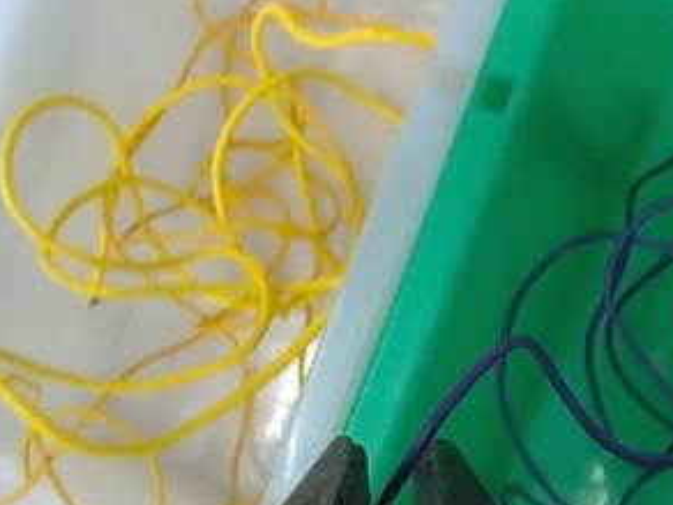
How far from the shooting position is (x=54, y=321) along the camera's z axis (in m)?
0.271

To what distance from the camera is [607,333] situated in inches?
9.07

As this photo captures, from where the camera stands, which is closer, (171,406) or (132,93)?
(132,93)

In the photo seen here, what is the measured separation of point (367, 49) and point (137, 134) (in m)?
0.065

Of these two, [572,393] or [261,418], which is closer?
[572,393]

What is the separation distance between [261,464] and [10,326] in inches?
2.99

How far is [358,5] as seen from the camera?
0.782ft

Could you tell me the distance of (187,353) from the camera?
0.290 meters

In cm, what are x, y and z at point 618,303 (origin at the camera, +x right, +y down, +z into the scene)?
(6.8, 1.2, 23.3)

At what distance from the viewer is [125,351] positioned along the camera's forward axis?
0.295m

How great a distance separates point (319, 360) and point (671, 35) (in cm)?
9.0

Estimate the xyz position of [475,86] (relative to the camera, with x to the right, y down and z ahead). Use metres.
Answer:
(0.026, -0.030, 0.182)

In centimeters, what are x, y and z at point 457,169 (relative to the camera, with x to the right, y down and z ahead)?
(2.2, -1.5, 18.1)

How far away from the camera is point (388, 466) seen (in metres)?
0.185

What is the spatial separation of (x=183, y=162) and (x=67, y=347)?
6.0 cm

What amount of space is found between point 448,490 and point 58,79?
169mm

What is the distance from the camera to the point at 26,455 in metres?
0.261

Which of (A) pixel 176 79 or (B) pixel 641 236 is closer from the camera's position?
(B) pixel 641 236

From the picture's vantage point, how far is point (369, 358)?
0.610 feet

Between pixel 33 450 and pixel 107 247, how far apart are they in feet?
0.185

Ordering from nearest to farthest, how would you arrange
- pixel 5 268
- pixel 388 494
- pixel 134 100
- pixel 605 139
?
pixel 388 494 < pixel 605 139 < pixel 5 268 < pixel 134 100

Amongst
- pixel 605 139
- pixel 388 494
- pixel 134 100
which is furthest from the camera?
pixel 134 100

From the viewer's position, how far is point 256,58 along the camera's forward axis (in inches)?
10.35
